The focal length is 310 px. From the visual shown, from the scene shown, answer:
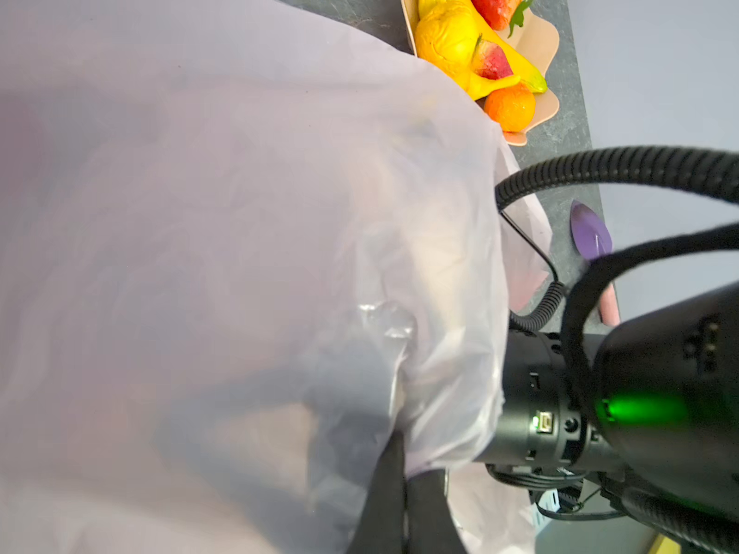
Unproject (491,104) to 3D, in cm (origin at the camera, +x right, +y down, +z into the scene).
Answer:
(13.9, -18.3, 33.8)

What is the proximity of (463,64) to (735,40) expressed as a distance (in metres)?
0.46

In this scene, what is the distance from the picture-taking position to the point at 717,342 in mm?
63

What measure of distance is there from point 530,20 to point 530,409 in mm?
499

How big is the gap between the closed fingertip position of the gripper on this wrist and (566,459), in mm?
71

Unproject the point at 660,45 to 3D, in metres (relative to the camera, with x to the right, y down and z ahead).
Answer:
(0.479, -0.356, 0.465)

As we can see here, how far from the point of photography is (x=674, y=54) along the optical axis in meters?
0.46

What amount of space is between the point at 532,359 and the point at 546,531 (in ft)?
1.52

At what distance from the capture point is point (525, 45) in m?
0.41

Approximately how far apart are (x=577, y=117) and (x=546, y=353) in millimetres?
606

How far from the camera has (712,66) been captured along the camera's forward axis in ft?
1.39

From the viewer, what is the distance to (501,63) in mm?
335

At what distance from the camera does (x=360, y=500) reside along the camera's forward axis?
0.10 m

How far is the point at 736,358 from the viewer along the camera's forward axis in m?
0.06

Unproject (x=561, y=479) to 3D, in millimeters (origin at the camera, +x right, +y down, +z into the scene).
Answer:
(82, 80, 125)

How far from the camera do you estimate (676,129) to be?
0.47m

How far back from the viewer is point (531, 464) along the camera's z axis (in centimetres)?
11.8

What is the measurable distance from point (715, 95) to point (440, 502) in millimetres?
704

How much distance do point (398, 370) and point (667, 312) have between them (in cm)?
7.9
